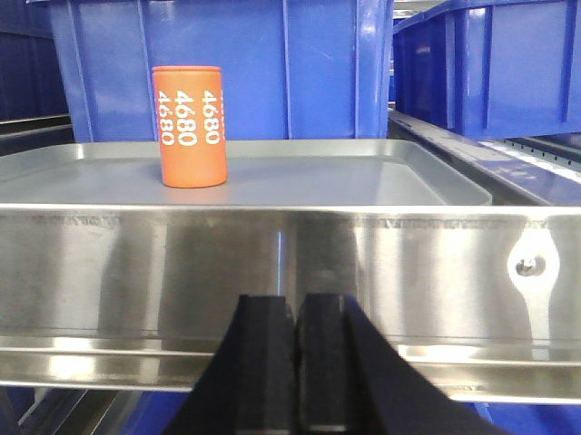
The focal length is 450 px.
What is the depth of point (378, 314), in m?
0.21
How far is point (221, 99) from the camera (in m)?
0.31
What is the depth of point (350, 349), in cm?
8.9
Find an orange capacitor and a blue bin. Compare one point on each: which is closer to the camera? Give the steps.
Orange capacitor: at (188, 91), depth ≈ 28.8 cm
Blue bin: at (488, 68), depth ≈ 54.0 cm
Compare the depths: 28.8 < 54.0
Answer: orange capacitor
